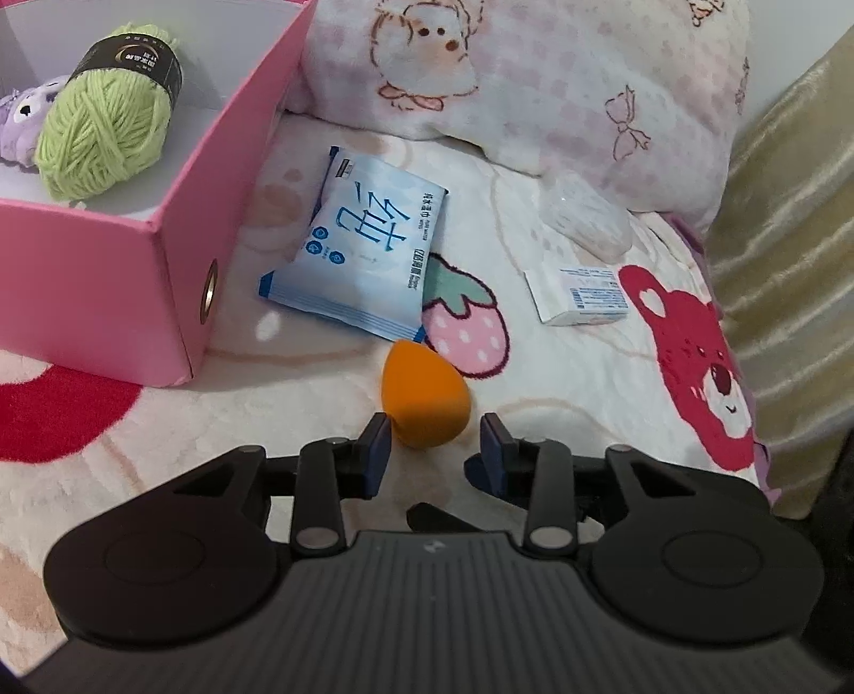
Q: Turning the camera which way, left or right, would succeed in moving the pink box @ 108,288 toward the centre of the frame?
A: left
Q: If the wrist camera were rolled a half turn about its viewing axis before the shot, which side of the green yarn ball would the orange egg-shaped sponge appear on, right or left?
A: left
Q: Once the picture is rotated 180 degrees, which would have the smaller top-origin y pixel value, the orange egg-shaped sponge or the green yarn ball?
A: the orange egg-shaped sponge
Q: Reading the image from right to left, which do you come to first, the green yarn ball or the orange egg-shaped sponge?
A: the orange egg-shaped sponge
